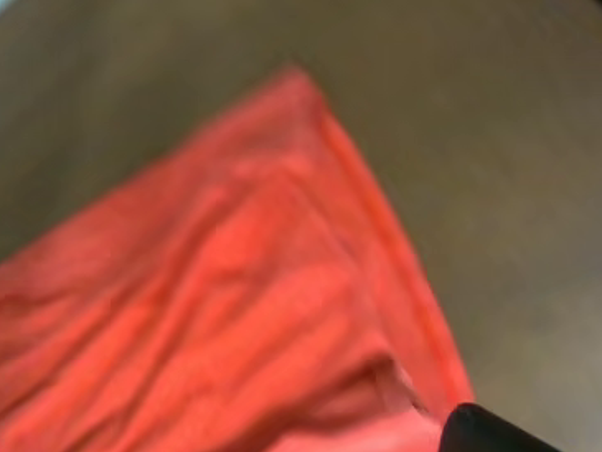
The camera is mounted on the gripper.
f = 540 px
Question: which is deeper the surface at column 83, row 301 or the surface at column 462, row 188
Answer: The surface at column 83, row 301

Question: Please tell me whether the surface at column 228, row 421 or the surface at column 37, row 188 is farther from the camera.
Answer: The surface at column 37, row 188

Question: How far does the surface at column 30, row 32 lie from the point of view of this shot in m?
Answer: 0.418 m

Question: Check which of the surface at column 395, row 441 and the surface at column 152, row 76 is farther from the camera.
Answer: The surface at column 152, row 76

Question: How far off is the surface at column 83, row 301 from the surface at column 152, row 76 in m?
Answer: 0.177 m

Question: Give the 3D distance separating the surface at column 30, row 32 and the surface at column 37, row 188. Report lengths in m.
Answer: 0.134 m

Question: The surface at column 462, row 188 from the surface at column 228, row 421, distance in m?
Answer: 0.207 m

